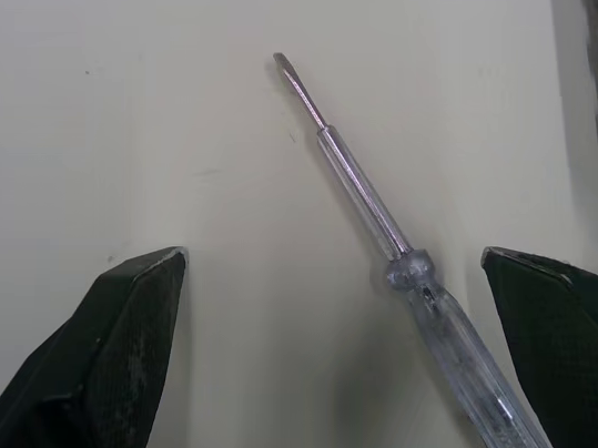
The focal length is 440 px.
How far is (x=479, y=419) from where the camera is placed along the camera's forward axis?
0.328 feet

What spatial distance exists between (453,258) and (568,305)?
3.9cm

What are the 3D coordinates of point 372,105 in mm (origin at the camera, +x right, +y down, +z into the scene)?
(19, -31, 114)

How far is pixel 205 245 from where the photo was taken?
103 millimetres

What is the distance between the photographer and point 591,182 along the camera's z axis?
0.121m

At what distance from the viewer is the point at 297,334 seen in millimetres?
102

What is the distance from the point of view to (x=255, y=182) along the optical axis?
0.108 m

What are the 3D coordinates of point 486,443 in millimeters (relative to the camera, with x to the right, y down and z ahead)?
(44, 51, 101)

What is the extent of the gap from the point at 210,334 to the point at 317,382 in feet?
0.089

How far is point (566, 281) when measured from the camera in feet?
0.235

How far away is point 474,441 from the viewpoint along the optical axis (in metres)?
0.103

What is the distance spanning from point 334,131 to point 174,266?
0.051 metres

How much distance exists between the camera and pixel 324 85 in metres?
0.114

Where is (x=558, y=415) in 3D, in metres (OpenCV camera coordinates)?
(0.044, 0.032, 0.073)

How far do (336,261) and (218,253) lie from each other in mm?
28

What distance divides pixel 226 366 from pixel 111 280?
0.037m

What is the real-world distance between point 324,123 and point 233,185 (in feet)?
0.092

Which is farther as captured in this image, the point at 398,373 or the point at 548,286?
the point at 398,373

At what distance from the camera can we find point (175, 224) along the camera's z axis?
0.103 m

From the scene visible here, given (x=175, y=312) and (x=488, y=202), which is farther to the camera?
(x=488, y=202)
